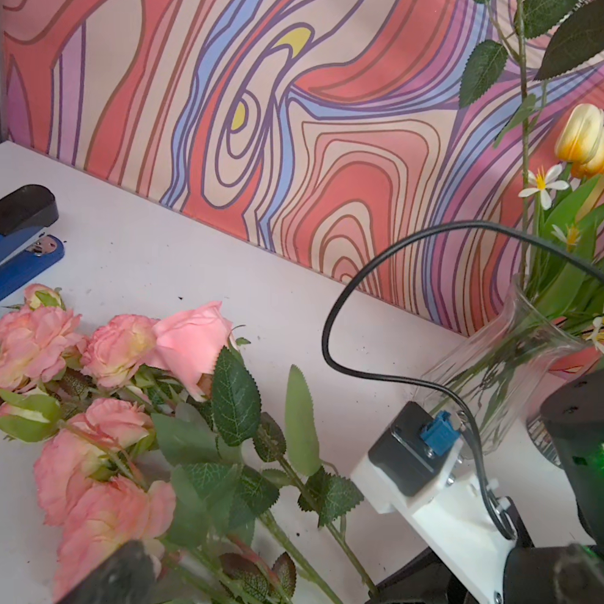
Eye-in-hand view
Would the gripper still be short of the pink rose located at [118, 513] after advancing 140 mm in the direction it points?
no
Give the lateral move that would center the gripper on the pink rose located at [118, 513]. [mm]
left by 122 mm
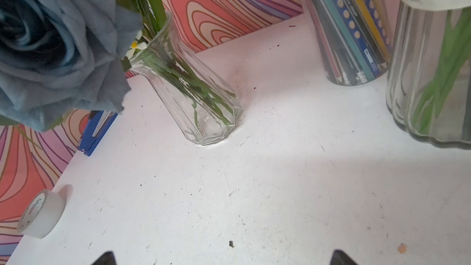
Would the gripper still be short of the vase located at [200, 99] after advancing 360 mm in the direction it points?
no
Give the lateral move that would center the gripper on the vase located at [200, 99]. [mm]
left by 40 mm
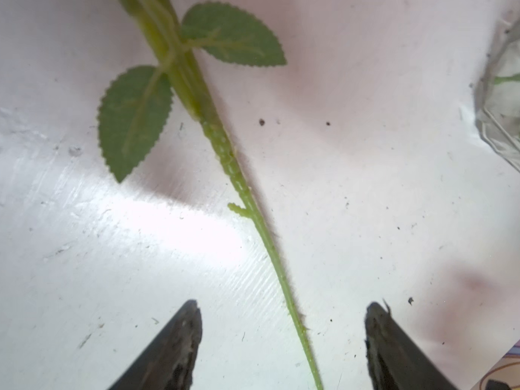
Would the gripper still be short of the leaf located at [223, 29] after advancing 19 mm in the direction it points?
yes
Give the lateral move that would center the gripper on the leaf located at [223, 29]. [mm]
left by 20 mm
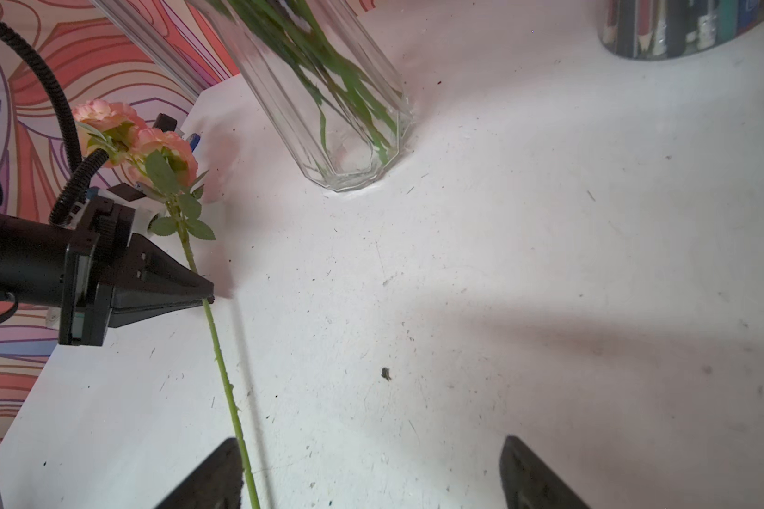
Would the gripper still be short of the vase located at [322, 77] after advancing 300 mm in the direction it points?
no
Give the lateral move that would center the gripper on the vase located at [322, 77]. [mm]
left by 38 mm
